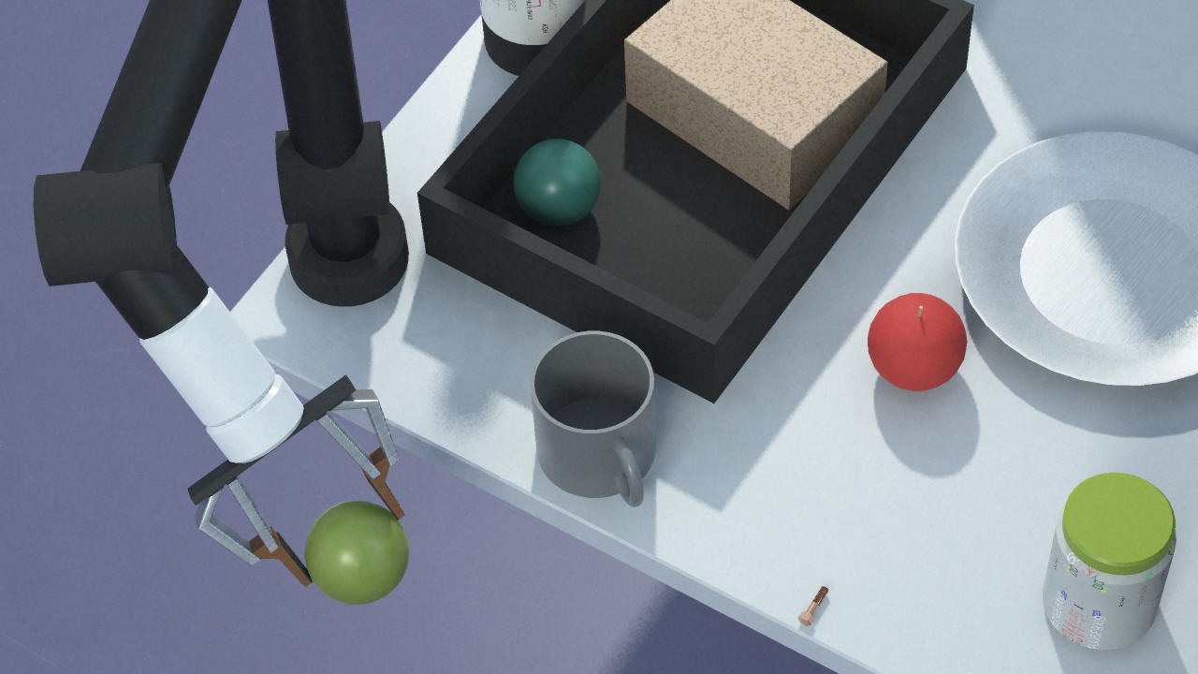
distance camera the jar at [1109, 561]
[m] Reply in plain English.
Close to 1.71 m.
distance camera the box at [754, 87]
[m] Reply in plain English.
Close to 2.00 m.
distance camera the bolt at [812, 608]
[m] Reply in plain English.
Close to 1.81 m.
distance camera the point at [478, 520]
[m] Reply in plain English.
Close to 2.72 m.
